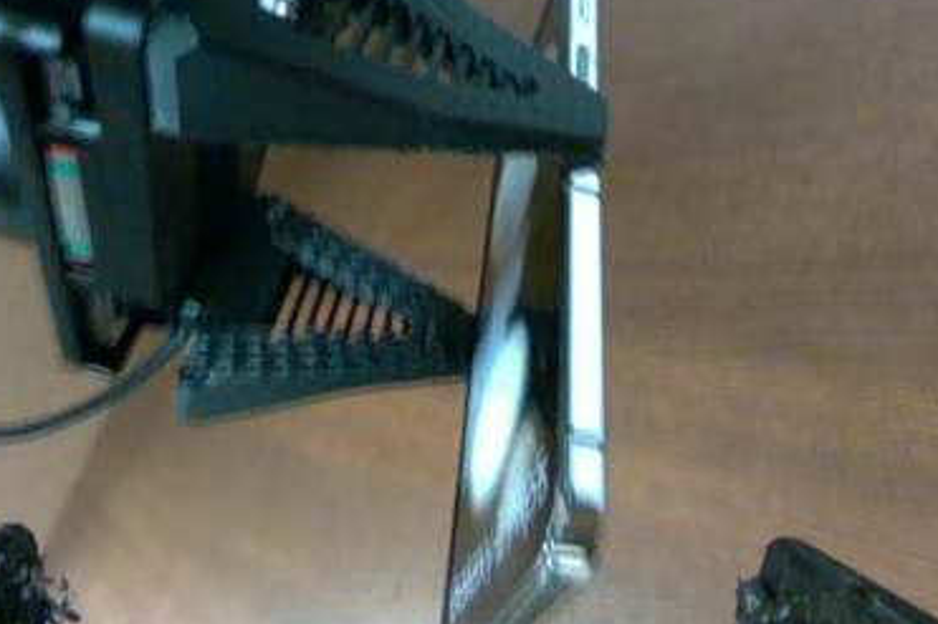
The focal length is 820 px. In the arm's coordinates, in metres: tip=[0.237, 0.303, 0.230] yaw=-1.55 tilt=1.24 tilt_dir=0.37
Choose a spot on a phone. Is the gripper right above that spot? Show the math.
Phone: pixel (532, 478)
Where the gripper would land: (534, 617)
Gap right in the image ≈ 0.001 m
Gap up in the image ≈ 0.019 m
Image right, in the arm's axes = (cos(yaw), sin(yaw)) = (cos(-1.55), sin(-1.55)) = (0.021, -1.000)
Image up, in the arm's axes = (-sin(yaw), cos(yaw)) = (1.000, 0.021)
Move = gap right * image right + gap up * image up = 0.001 * (0.021, -1.000) + 0.019 * (1.000, 0.021) = (0.019, -0.001) m
Goal = tip + move = (0.237, 0.303) + (0.019, -0.001) = (0.256, 0.302) m
Distance to move = sqrt(0.019^2 + (-0.001)^2) = 0.019 m
Lined up (within 0.02 m)? 0.019 < 0.02, so yes
